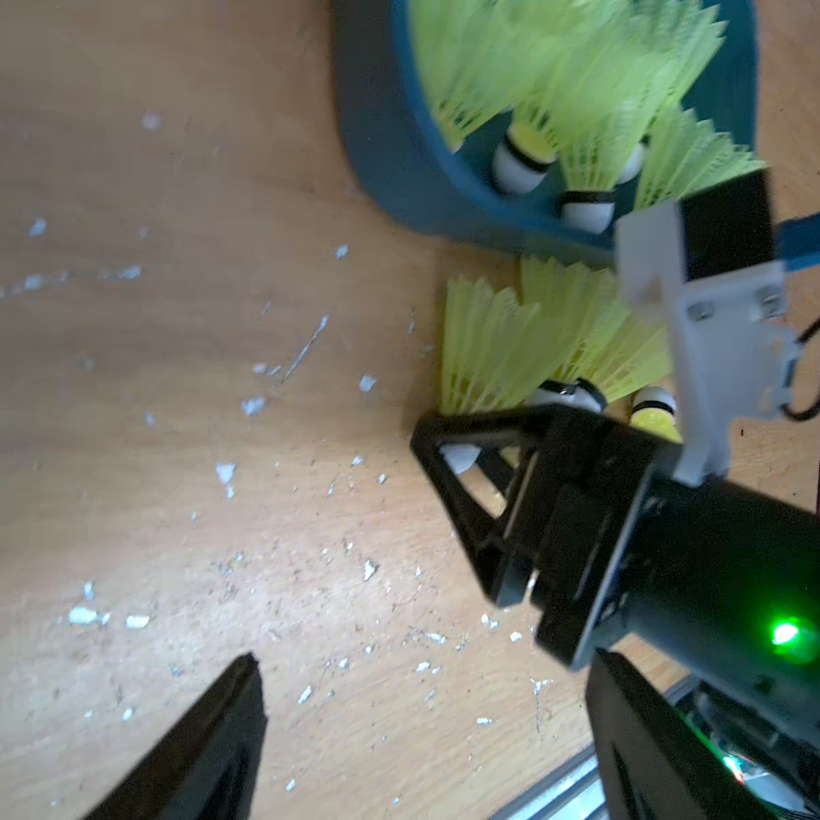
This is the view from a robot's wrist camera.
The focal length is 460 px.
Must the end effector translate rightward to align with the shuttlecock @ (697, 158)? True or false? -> true
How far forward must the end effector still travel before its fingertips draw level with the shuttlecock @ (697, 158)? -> 21 cm
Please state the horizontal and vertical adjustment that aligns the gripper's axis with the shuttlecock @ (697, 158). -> right by 15 cm and up by 9 cm
